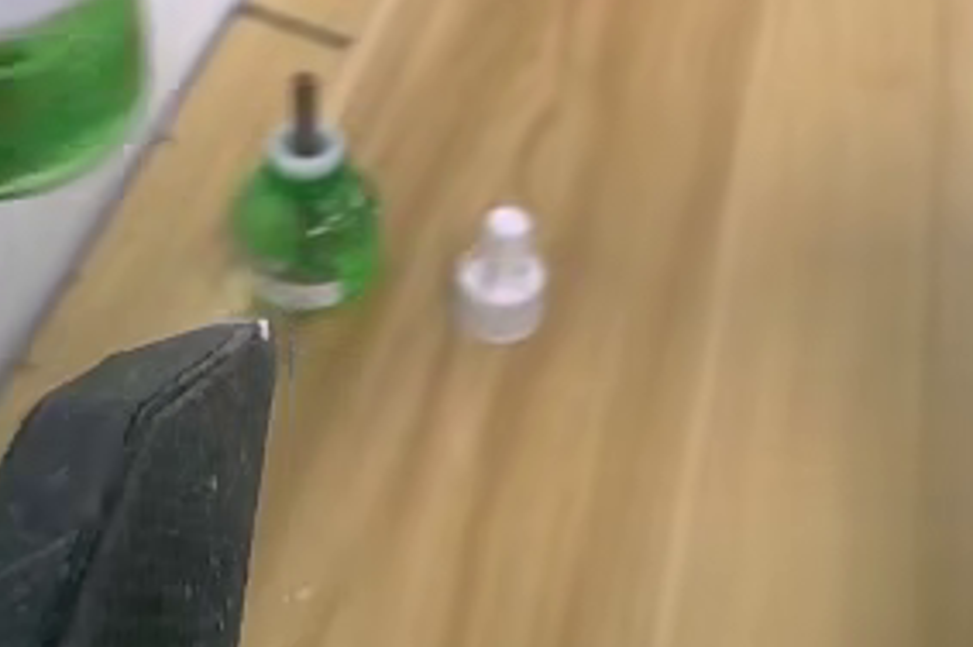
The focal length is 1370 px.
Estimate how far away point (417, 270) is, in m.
0.419
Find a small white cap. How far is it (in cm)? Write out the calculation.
Location: (500, 273)
Endpoints: (454, 269), (549, 280)
Apparent size = sqrt((549 - 454)^2 + (280 - 269)^2) = 96 px
Actual size ≈ 2.8 cm
Depth = focal length * actual size / apparent size = 1370 * 2.8 / 96 = 40.0 cm
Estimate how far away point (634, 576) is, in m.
0.354
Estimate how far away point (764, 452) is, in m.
0.386
